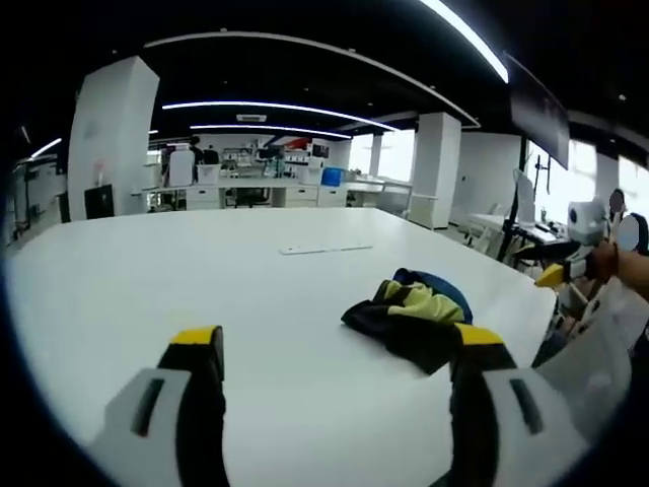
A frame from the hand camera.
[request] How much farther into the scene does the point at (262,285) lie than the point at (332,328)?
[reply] approx. 9 cm
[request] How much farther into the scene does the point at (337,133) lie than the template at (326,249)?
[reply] approx. 561 cm
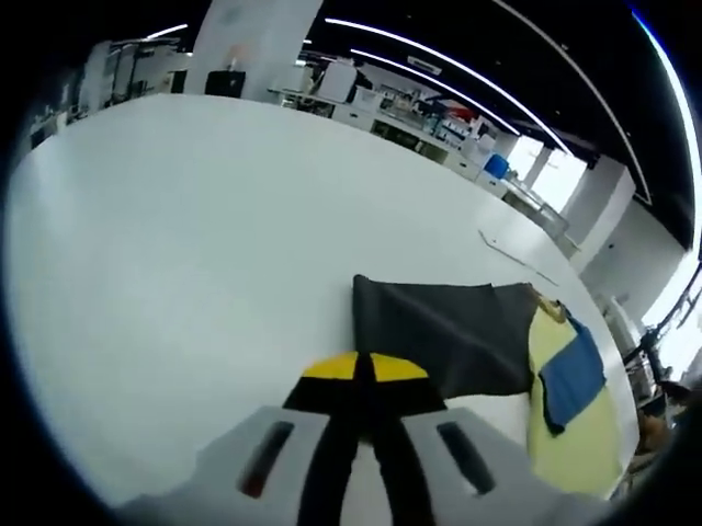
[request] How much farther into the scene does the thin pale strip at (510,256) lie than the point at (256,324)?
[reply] approx. 28 cm
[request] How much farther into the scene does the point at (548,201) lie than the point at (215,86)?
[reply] approx. 288 cm
